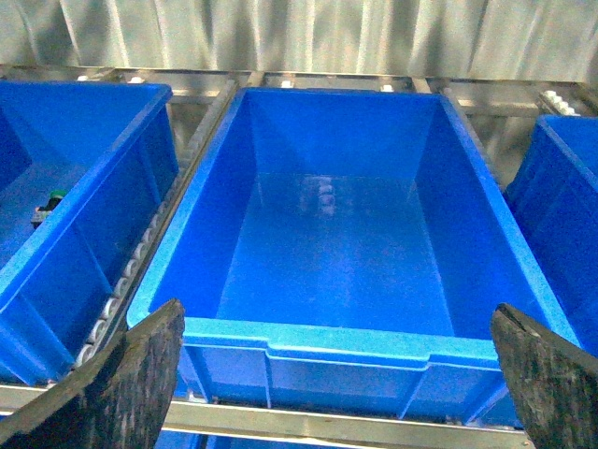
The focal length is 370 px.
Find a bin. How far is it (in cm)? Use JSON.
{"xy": [341, 253], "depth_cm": 59.2}
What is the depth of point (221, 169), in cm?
52.9
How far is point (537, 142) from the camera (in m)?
0.546
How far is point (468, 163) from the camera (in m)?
0.487
